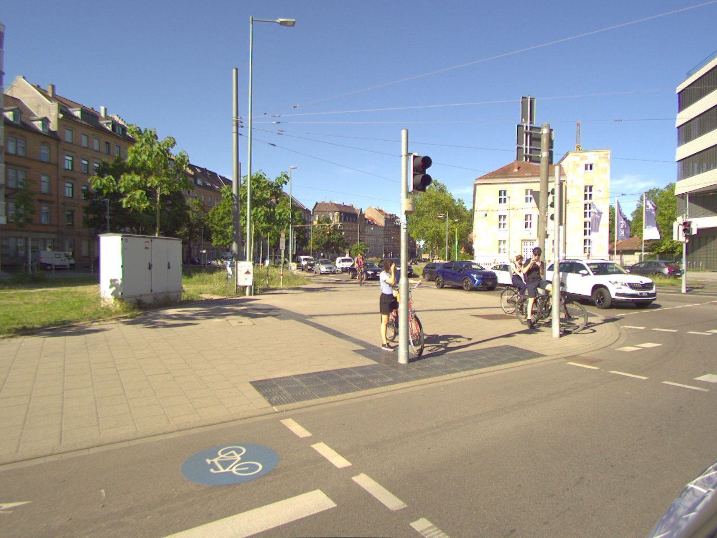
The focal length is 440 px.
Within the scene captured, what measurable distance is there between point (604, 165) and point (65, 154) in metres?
70.4

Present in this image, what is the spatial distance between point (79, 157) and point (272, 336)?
62.6 meters

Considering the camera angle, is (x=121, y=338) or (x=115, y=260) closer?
(x=121, y=338)

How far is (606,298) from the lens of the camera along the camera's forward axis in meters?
15.6

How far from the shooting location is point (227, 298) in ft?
48.7

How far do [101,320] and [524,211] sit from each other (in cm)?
6282

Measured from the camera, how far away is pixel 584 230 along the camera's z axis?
200 ft

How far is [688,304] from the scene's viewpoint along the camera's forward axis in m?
15.5

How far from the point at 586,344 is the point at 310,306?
284 inches

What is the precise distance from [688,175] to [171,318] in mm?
56716

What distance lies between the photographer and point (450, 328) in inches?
386

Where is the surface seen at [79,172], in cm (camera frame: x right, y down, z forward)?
(-3691, -1231, 5764)

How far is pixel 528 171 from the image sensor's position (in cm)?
6507

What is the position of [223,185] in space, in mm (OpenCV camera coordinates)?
(-7082, -4219, 23110)

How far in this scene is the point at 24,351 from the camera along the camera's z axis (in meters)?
6.50

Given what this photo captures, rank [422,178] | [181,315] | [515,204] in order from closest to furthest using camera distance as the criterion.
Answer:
[422,178] < [181,315] < [515,204]

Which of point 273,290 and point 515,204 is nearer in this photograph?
point 273,290

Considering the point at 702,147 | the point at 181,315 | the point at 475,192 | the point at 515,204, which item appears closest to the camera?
the point at 181,315

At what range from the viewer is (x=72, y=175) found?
56.5 metres

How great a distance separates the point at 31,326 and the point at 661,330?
13.1 metres

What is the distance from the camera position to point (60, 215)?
54882mm

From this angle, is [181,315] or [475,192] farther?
[475,192]

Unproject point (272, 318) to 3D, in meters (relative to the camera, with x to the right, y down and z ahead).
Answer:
(-2.01, 1.10, 10.31)
